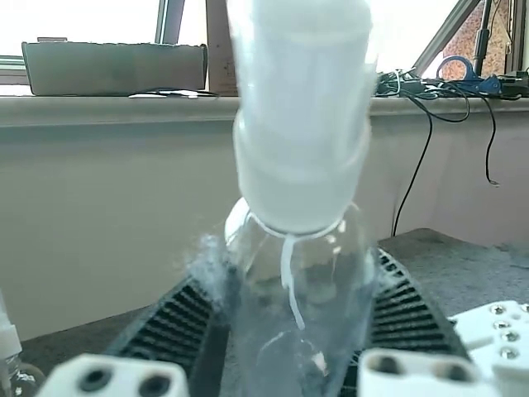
For a two-finger grasp, how wide is the long grey trough? Measure in metres.
Answer: 0.057
Measure the long grey trough for me, longest side. Measure in metres.
Answer: 0.202
Taking depth into account, what's the distance between the long grey trough at [111, 68] and the sill at [125, 107]? Measure in metres.
Answer: 0.045
Give me the depth of the sill. Measure in metres.
Answer: 0.446
